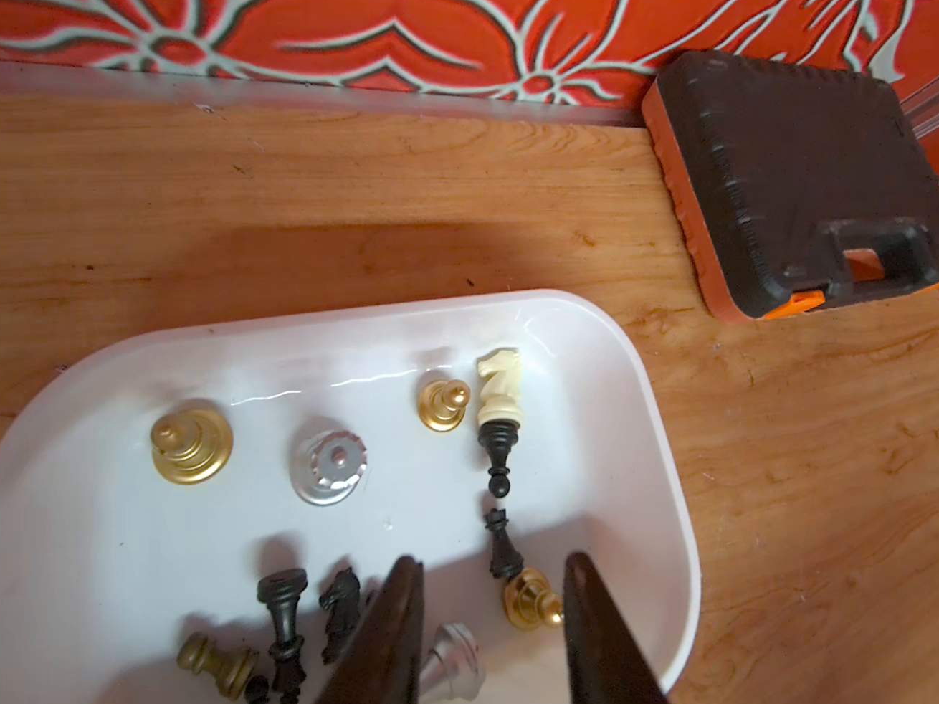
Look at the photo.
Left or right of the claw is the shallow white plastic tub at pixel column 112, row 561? left
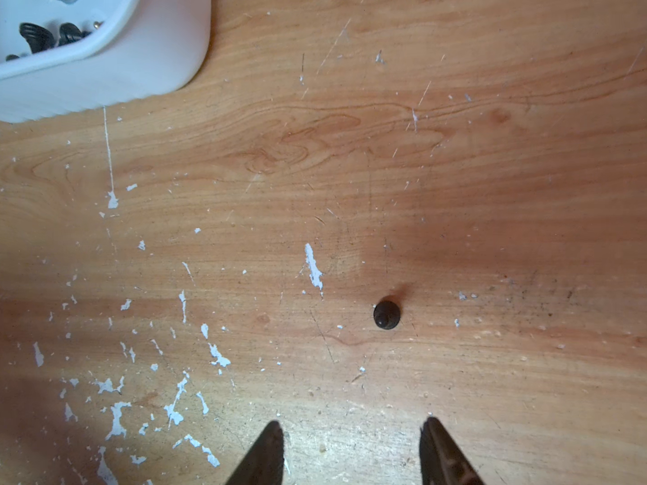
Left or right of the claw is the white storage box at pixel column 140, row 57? left
